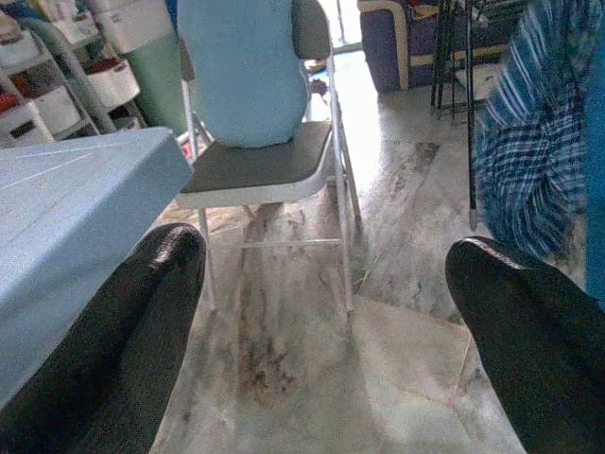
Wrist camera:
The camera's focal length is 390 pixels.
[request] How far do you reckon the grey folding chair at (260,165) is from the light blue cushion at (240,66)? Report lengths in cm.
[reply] about 24.6 cm
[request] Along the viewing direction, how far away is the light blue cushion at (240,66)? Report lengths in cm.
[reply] about 91.2 cm
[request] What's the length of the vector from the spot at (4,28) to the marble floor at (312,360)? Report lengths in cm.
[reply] about 164.6 cm
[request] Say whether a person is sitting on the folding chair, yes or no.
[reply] No, nobody is sitting there.
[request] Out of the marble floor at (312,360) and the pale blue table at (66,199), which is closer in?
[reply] the pale blue table
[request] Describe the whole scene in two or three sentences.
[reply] A folding chair with a light blue cushion stands on a stained, marble-like floor, next to a pale blue surface on the left. Blue checked fabric hangs on the right, and a rack with white containers is in the left background. Two dark gripper fingers reach in from the lower corners.
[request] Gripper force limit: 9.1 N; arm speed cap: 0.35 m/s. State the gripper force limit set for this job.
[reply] 9.1 N
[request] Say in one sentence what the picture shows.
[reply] The picture shows an indoor room seen between two dark gripper fingers, with a cushioned folding chair in the middle.
